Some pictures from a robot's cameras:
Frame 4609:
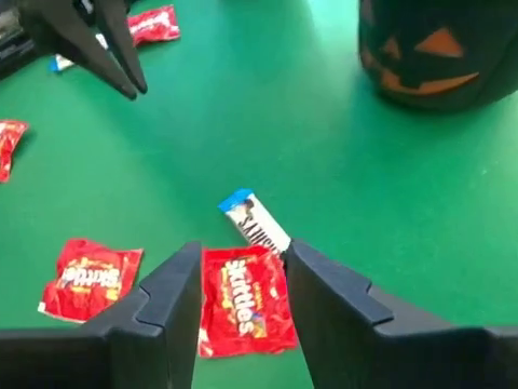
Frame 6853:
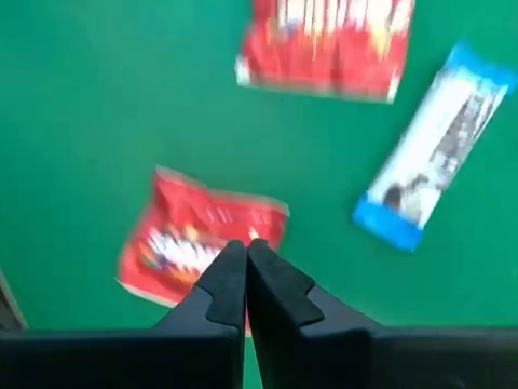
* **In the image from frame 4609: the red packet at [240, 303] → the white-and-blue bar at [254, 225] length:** 67 mm
